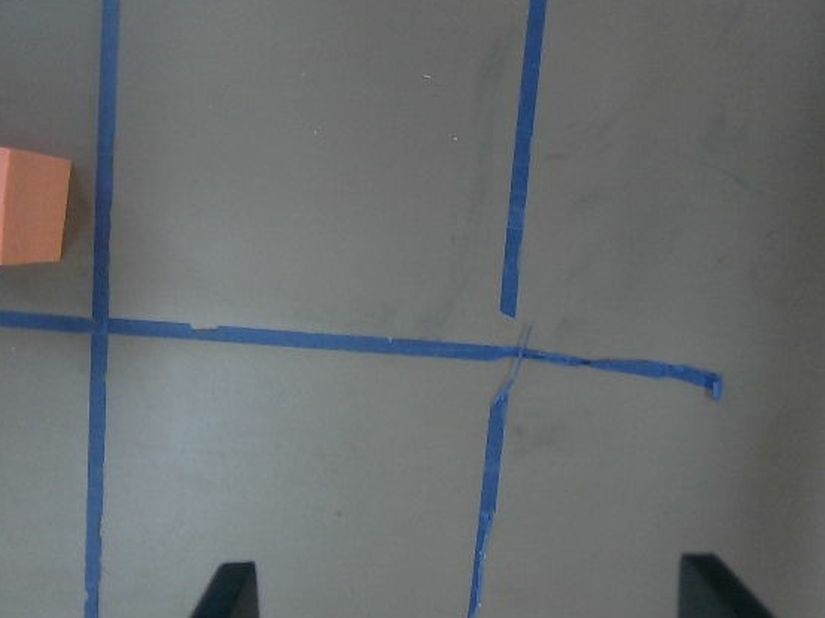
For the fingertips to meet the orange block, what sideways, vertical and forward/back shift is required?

22.0cm to the left, 10.2cm up and 19.4cm forward to reach the orange block.

